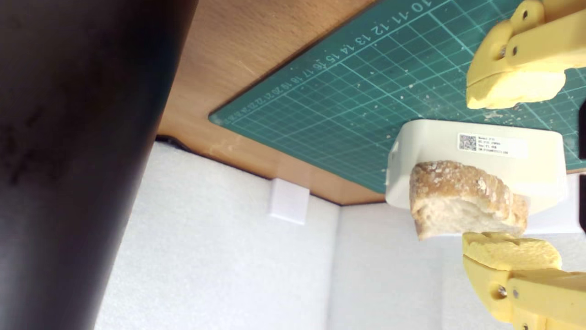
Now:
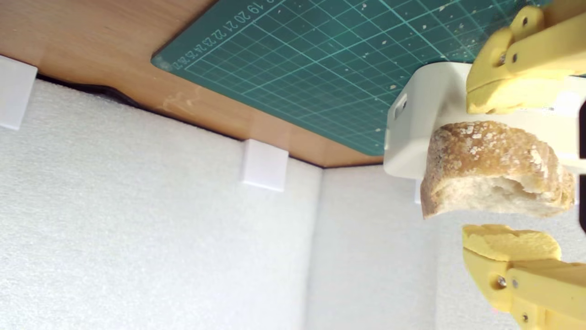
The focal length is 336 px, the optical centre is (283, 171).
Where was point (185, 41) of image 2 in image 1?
[235, 106]
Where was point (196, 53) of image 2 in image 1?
[241, 113]
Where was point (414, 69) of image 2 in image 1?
[401, 124]
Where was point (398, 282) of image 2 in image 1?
[409, 307]
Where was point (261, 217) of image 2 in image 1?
[285, 246]
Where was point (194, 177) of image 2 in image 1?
[231, 209]
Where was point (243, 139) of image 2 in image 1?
[271, 178]
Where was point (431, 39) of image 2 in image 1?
[409, 105]
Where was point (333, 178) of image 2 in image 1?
[349, 214]
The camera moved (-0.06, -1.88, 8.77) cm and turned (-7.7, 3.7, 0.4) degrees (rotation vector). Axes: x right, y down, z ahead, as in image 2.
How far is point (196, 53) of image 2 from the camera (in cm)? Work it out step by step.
Match in image 1: (241, 113)
Lens distortion: small
Corrected for the turn = (241, 113) rotated by (7.7, -3.7, -0.4) degrees = (216, 65)
Parallax in x = 216 - 196 = 20 px
Pixels from centre = 216 - 283 = -67 px
Depth = (focal length · move right - pixels from centre · move ahead) / parallax = (336 · (-0.06) - (-67) · 8.77) / 20 = (-20.16 - (-587.59)) / 20 = 567.43 / 20 = 28.4 cm
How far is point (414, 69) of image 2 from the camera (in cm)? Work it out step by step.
Match in image 1: (401, 124)
Lens distortion: small
Corrected for the turn = (401, 124) rotated by (7.7, -3.7, -0.4) degrees = (380, 77)
Parallax in x = 380 - 414 = -34 px
Pixels from centre = 380 - 283 = 97 px
Depth = (focal length · move right - pixels from centre · move ahead) / parallax = (336 · (-0.06) - 97 · 8.77) / (-34) = (-20.16 - 850.69) / (-34) = -870.85 / (-34) = 25.6 cm
